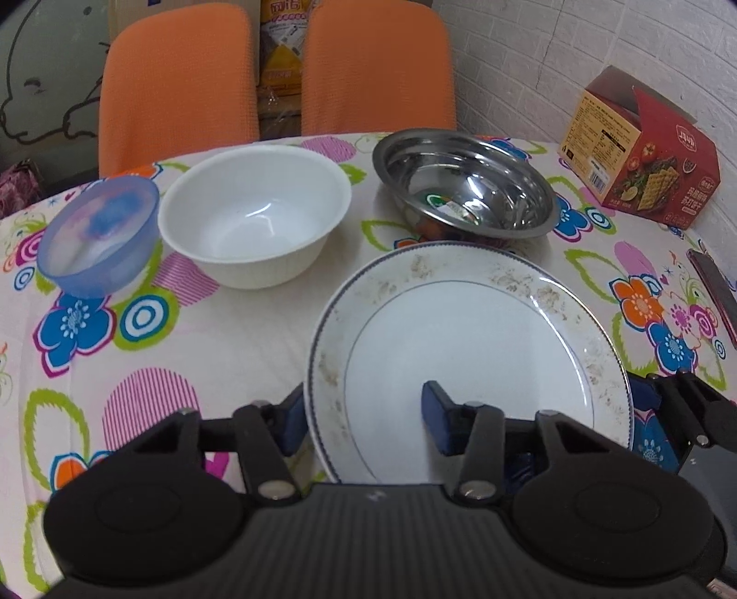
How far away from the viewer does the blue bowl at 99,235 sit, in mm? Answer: 203
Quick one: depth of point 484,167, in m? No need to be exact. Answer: 0.26
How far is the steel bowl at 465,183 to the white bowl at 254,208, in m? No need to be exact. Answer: 0.17
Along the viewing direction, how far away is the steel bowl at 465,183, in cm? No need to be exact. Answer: 26
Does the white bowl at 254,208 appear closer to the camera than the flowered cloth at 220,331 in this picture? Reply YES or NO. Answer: NO
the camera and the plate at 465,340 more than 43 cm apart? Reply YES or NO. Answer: NO
